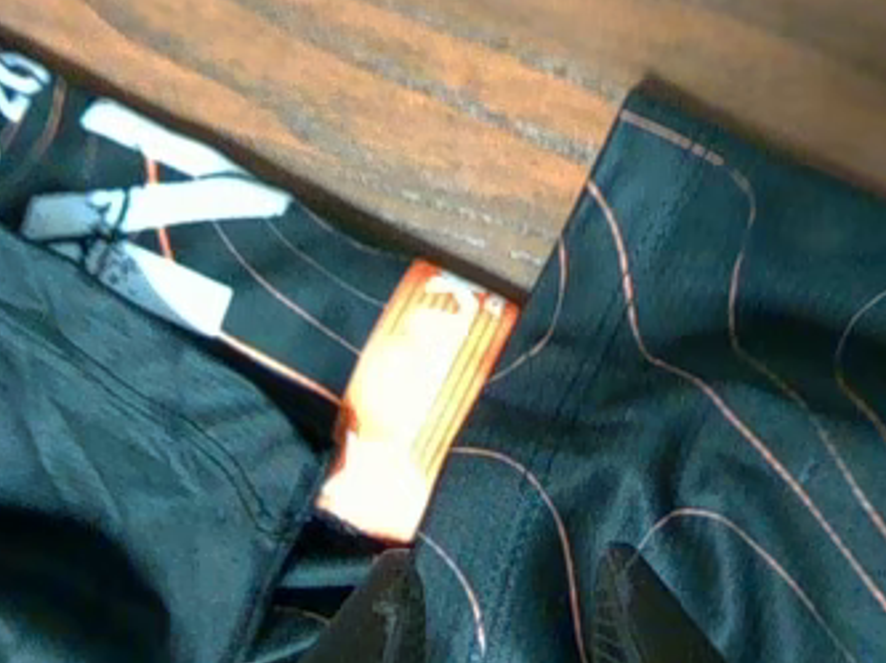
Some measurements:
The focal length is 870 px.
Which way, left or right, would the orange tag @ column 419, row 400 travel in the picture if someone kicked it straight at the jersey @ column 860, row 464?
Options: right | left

right

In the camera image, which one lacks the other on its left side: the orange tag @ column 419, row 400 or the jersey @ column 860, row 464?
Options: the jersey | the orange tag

the orange tag

